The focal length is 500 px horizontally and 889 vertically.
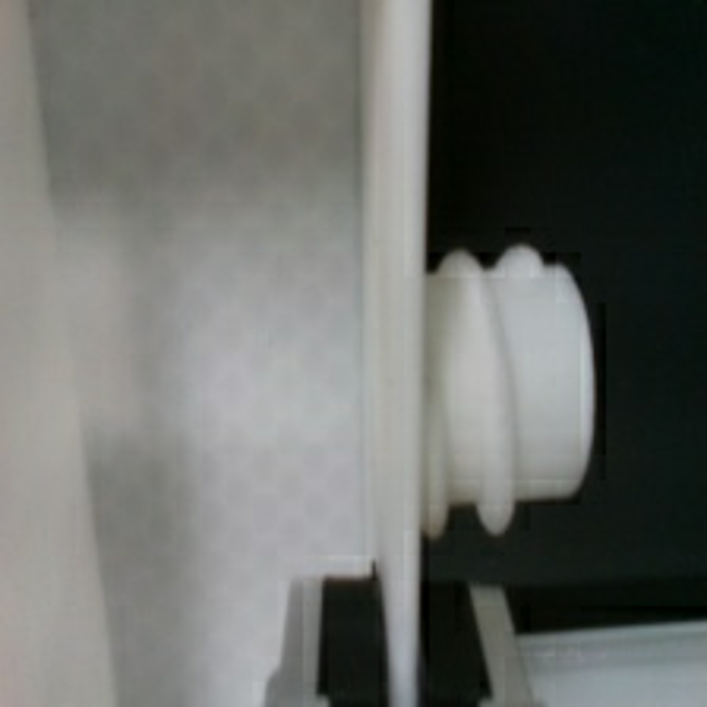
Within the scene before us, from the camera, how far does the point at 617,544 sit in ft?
0.426

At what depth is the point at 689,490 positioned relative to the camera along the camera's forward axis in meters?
0.128

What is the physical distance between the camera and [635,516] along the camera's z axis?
129 mm
